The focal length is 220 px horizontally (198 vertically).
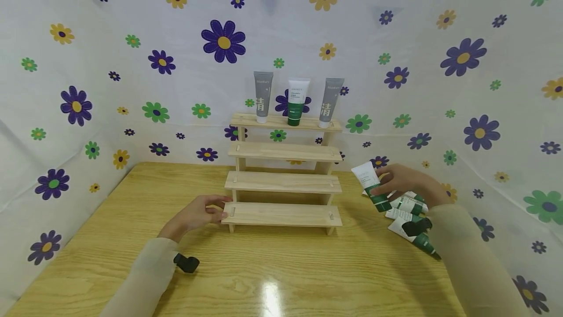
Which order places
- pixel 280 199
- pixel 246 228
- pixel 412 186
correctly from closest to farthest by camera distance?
pixel 412 186 < pixel 246 228 < pixel 280 199

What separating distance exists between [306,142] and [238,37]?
14.67 inches

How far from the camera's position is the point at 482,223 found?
0.528 meters

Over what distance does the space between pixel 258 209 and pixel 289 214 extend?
3.15 inches

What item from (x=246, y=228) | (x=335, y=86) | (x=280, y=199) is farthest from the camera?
(x=280, y=199)

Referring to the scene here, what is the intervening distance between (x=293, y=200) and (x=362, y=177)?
0.212 meters

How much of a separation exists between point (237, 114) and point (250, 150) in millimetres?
129

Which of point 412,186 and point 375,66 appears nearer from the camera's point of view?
point 412,186

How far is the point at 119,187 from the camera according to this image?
0.665 metres

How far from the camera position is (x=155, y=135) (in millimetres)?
684

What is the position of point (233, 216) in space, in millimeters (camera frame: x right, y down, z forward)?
(-114, 157, 529)

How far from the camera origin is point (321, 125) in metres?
0.577

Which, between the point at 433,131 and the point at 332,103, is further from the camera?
the point at 433,131

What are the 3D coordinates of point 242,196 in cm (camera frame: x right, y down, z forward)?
(-11.3, 12.8, 64.9)

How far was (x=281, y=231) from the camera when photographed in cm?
55.9

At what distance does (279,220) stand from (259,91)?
352 mm

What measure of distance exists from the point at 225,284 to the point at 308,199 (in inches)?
12.76

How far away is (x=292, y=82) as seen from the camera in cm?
50.6

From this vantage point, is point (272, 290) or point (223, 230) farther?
point (223, 230)

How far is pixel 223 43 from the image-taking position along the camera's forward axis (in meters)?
0.493

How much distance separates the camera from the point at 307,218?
0.541 meters

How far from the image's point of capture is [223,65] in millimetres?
529

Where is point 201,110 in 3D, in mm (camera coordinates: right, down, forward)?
(-224, -150, 614)
